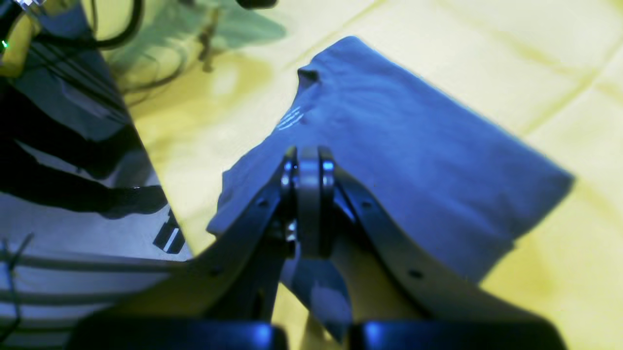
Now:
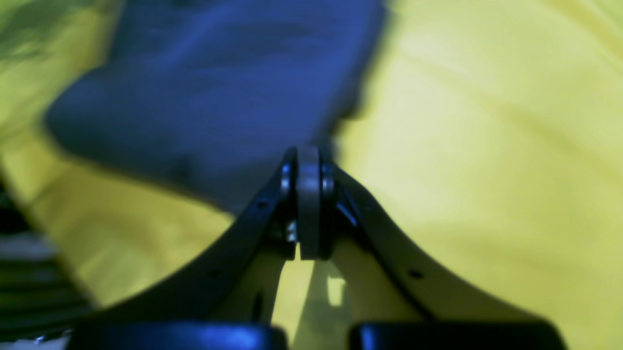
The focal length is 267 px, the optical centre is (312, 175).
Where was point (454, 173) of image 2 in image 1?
[580, 287]
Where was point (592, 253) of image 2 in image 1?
out of view
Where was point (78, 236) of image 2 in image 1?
hidden
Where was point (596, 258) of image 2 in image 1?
out of view
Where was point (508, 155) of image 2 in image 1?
out of view
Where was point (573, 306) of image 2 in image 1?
out of view
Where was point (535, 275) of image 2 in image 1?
out of view
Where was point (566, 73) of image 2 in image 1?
out of view
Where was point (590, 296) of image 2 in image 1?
out of view
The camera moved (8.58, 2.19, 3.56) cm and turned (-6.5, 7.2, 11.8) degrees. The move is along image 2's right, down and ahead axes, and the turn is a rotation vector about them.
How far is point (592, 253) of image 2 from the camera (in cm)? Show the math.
In image 1: out of view, so can't triangulate
Depth ≈ 18.2 cm
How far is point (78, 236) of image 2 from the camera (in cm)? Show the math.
In image 1: hidden, so can't triangulate
Depth ≈ 21.6 cm
